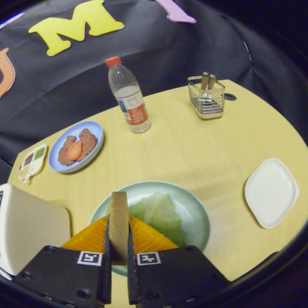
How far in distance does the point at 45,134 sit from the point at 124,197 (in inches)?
27.90

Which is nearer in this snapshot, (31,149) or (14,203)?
(14,203)

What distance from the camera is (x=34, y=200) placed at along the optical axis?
0.475ft

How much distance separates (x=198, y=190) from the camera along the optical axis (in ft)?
0.783

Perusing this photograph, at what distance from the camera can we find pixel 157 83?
1.891ft

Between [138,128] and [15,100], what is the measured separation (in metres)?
0.640

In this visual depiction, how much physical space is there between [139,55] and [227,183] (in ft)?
1.996

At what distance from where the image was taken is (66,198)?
0.267 m

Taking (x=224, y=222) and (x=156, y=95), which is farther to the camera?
(x=156, y=95)

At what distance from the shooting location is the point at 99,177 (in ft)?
0.976

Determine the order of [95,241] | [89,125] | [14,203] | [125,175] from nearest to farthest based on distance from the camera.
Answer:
1. [95,241]
2. [14,203]
3. [125,175]
4. [89,125]

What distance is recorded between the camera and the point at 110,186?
276 mm

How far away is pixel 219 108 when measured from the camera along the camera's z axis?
0.327 m

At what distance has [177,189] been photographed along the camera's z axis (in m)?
0.225

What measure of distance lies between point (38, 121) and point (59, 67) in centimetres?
33.3

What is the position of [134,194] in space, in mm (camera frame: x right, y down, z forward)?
(-33, 85, 238)

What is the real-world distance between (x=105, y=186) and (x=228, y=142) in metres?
0.309

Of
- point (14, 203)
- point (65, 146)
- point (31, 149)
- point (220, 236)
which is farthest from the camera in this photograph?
point (31, 149)

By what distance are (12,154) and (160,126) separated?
0.919 metres

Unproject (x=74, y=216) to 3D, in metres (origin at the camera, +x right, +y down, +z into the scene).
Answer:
(-0.163, 0.158, 0.230)

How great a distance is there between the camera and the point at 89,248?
0.210 feet

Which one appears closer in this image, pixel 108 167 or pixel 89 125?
pixel 108 167

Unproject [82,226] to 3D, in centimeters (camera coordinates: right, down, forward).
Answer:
(-13.4, 16.9, 21.3)
